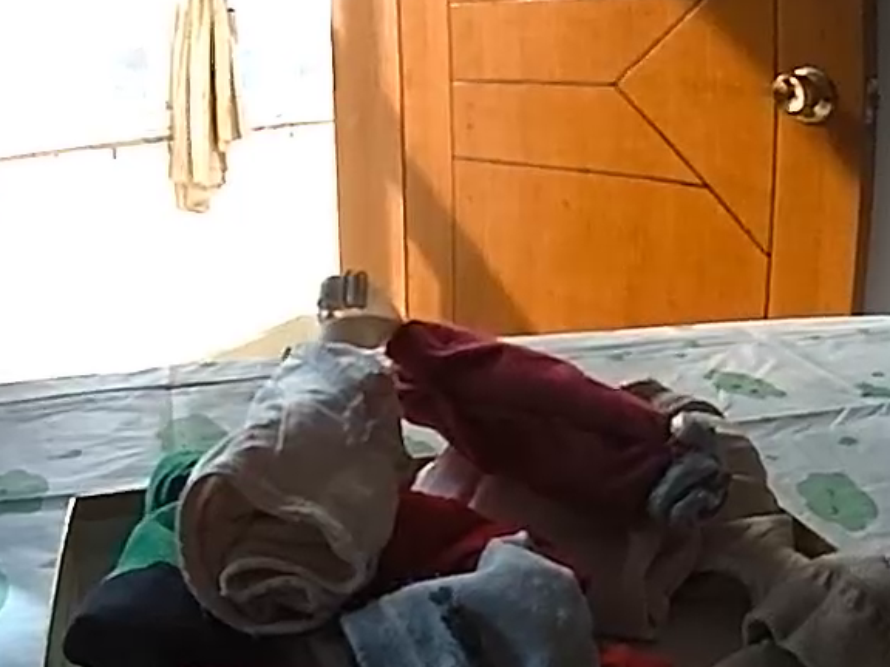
Compared with panning left, does panning the camera right carry less or more chance of the beige roll at (302, 516) blocking the middle of the view? less
Suppose the dark red roll at (533, 416) stays put and the beige roll at (302, 516) gets nudged toward it. Seen from the camera, does the beige roll at (302, 516) slide left or right? right
